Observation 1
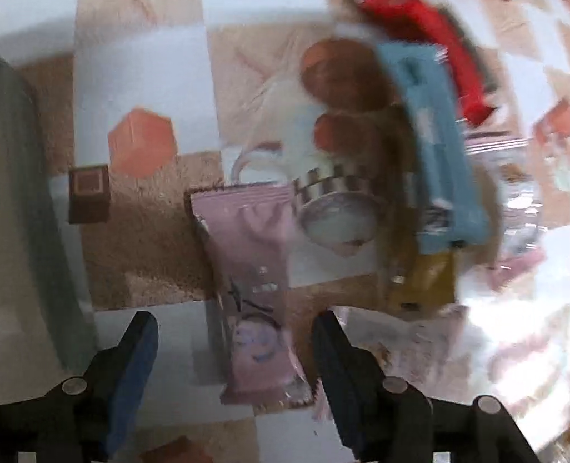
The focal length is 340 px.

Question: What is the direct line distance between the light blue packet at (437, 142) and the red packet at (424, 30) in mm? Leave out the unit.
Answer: 65

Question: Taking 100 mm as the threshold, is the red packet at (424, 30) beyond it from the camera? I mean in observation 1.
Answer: yes

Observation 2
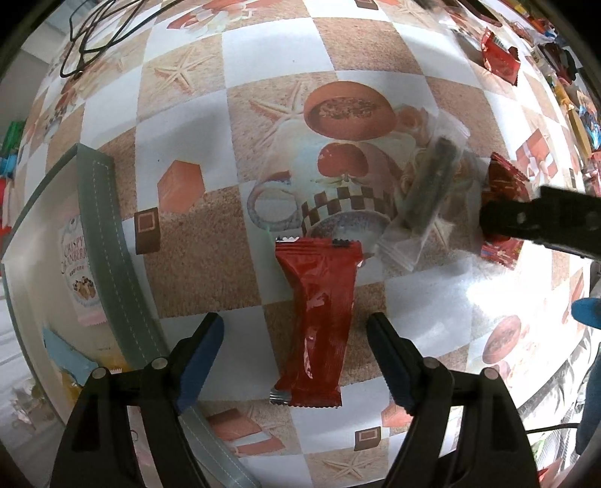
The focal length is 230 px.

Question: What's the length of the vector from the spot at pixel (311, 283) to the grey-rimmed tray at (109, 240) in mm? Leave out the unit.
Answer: 113

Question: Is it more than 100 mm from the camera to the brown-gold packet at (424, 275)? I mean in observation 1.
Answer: yes

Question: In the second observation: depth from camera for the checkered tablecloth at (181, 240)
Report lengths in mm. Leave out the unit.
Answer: 115

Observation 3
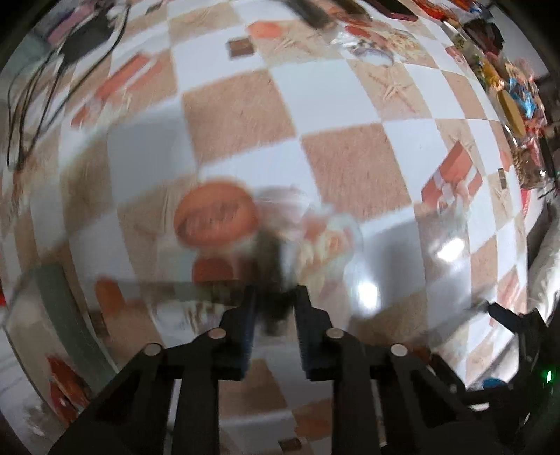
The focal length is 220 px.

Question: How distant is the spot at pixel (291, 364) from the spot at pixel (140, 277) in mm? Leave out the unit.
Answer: 129

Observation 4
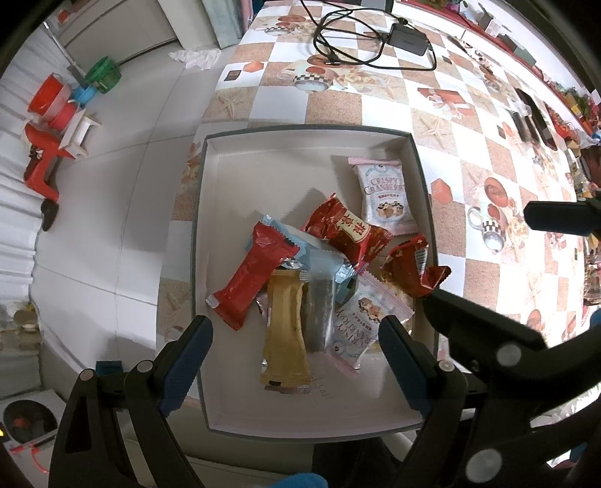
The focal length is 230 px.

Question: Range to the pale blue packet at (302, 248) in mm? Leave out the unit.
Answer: 193

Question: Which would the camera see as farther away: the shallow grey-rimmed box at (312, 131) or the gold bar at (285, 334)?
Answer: shallow grey-rimmed box

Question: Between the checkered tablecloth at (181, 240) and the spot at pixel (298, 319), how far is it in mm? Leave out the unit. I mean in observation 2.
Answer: 74

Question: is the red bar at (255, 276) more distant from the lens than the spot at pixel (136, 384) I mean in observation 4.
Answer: yes

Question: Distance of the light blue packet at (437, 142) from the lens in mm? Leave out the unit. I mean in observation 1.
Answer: 135

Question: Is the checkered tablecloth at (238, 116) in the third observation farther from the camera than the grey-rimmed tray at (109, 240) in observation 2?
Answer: yes

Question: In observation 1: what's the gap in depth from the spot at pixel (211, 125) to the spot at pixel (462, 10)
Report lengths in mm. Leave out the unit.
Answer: 34

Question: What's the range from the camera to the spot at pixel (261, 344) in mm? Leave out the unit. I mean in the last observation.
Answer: 199

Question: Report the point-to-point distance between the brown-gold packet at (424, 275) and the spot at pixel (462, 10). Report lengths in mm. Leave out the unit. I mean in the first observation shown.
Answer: 181

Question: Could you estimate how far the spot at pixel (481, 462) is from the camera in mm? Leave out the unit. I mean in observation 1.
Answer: 52

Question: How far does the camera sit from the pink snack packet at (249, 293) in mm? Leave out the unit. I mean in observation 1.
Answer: 139

